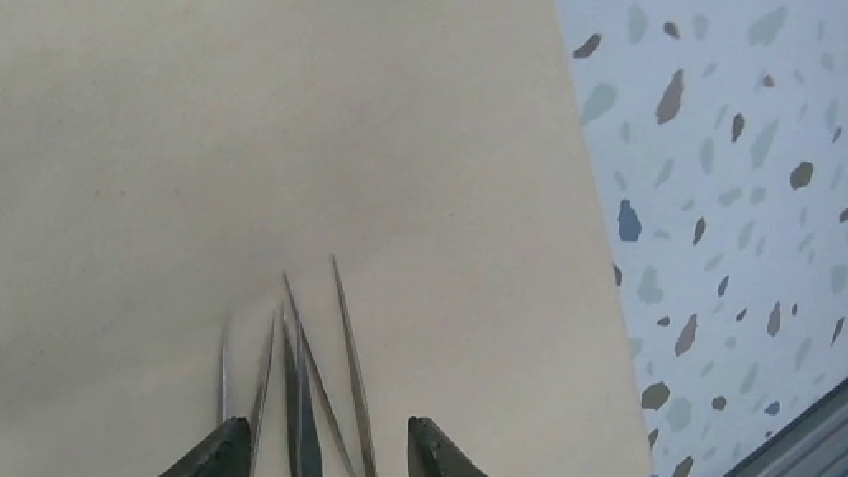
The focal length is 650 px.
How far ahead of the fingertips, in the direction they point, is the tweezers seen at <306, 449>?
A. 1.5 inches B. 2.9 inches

A.

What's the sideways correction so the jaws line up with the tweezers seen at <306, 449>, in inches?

left by 0.5 inches

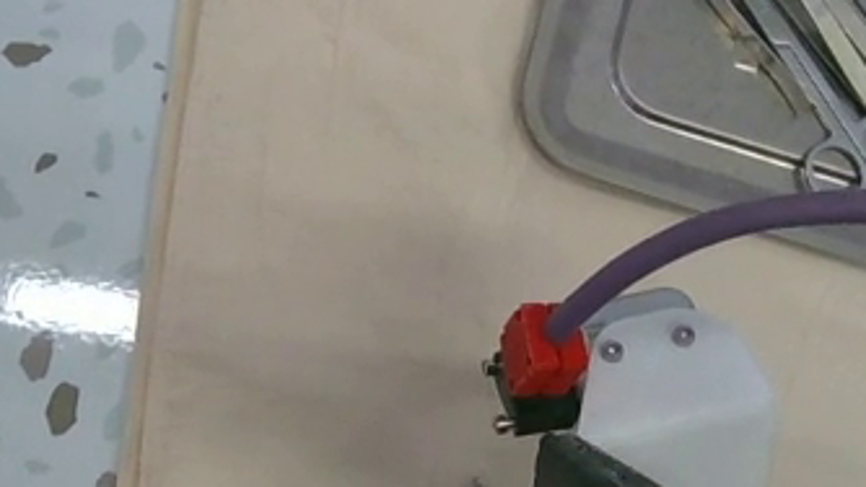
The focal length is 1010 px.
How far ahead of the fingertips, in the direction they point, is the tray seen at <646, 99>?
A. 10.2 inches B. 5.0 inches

A.

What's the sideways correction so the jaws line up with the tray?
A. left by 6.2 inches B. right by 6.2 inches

B.

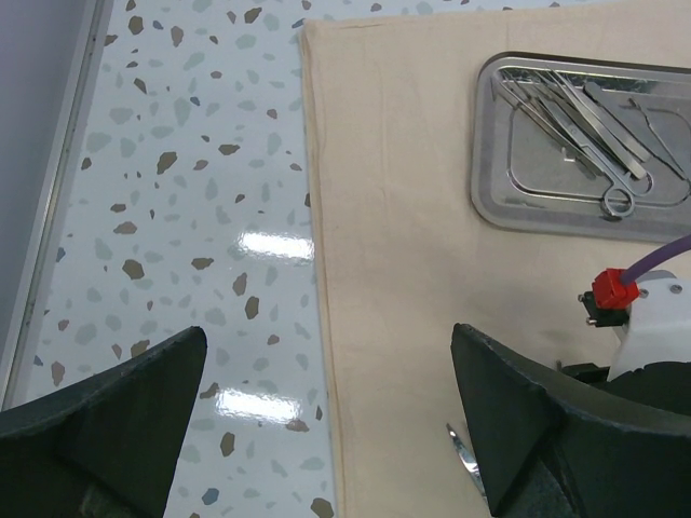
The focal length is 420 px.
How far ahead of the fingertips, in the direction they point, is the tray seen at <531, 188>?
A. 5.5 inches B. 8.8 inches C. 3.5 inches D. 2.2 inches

B.

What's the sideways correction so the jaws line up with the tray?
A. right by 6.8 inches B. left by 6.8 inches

A.

